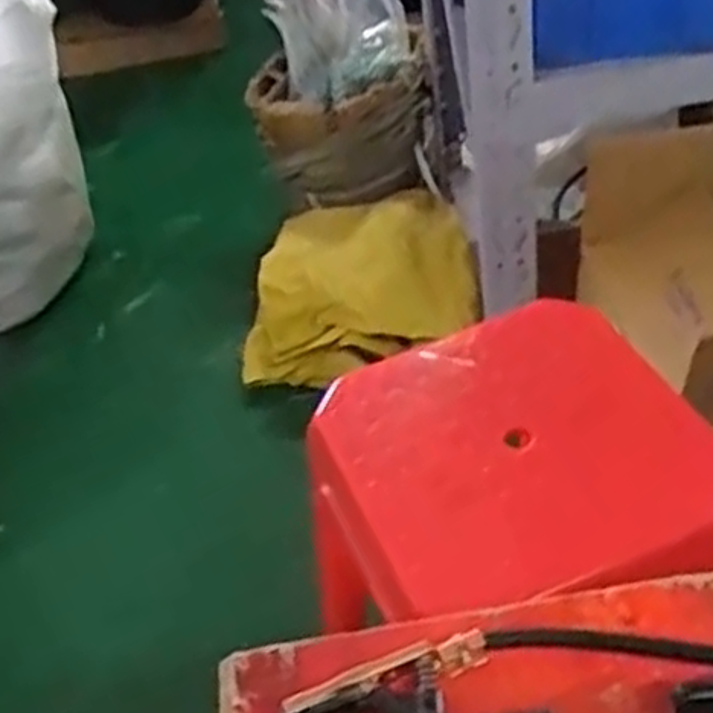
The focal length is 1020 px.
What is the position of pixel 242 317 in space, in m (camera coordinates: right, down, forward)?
(-0.224, -0.077, 2.013)

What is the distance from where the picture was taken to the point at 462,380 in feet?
3.037

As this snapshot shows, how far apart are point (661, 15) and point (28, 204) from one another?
121.2 centimetres

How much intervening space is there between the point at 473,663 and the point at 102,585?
123.8 cm

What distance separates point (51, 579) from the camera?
1620mm

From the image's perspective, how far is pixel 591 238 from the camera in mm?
1401

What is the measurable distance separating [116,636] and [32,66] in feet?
3.030

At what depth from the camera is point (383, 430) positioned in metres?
0.891

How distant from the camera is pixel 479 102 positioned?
135.1 cm

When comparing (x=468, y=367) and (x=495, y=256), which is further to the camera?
(x=495, y=256)

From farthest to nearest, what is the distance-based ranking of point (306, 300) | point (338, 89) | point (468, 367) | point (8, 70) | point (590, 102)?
point (338, 89) > point (306, 300) > point (8, 70) > point (590, 102) > point (468, 367)

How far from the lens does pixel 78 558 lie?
1649 millimetres

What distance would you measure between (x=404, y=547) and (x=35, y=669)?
86.4 centimetres

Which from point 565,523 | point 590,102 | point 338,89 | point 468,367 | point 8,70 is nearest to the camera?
point 565,523

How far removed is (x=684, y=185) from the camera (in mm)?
1354

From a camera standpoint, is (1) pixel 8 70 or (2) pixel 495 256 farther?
(1) pixel 8 70

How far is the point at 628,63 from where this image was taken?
4.306 feet

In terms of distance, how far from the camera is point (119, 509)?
1.740m

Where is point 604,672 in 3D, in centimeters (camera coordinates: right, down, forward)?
(11.3, 14.4, 46.3)

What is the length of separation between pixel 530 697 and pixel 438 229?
147.7 centimetres

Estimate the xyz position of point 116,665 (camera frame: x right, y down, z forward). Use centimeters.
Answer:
(-34.7, 44.7, 147.9)

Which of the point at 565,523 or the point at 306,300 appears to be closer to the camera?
the point at 565,523

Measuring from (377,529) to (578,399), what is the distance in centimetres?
20.7
